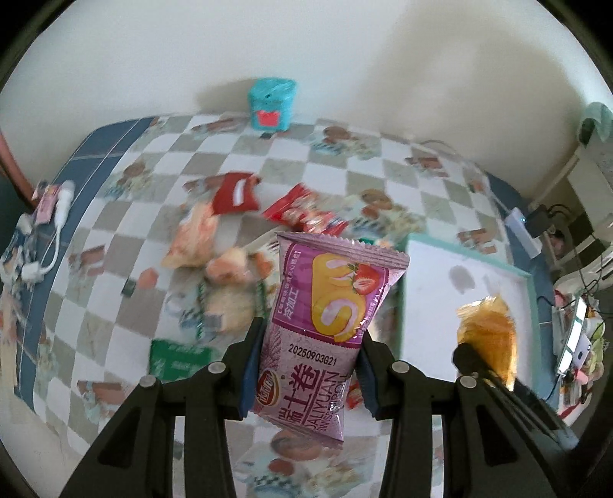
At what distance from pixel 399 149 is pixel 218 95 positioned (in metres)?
0.398

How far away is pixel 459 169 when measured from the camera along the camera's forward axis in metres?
0.411

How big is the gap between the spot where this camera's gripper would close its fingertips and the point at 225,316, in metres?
0.124

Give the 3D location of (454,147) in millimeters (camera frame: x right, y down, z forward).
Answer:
(348, -271, 422)

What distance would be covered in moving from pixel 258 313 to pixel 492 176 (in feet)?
2.145

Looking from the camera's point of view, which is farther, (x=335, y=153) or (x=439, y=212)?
(x=335, y=153)

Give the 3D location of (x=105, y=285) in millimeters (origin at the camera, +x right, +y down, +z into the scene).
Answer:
(-273, 31, 235)

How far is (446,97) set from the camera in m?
0.325

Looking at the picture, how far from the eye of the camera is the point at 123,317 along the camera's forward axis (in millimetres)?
223

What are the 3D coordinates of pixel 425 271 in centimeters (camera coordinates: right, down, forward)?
(16.3, 1.1, 29.1)

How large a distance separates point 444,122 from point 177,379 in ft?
2.050

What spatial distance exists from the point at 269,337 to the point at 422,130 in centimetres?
52.5

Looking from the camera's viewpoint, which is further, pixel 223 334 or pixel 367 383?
pixel 223 334

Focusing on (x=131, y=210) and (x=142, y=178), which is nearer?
(x=131, y=210)

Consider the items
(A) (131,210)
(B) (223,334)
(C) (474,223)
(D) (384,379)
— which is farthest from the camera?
(C) (474,223)

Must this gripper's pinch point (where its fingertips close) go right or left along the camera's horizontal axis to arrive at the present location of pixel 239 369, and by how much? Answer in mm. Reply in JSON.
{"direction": "left", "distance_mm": 24}

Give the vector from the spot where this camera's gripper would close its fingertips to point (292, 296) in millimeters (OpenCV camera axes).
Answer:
(-5, -21, -35)

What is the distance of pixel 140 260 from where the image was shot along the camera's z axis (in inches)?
10.18

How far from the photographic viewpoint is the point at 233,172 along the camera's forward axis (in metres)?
0.305

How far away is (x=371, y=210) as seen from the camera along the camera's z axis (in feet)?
1.077

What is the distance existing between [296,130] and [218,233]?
0.863ft

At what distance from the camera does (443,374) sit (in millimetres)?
232

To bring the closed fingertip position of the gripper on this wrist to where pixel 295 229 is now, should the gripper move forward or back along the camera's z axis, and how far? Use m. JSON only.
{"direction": "forward", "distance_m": 0.140}

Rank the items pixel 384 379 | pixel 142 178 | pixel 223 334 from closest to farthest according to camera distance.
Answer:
pixel 384 379
pixel 223 334
pixel 142 178

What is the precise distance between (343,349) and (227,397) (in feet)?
0.157

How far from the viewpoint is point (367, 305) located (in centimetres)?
9.4

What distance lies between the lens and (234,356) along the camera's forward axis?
8.4cm
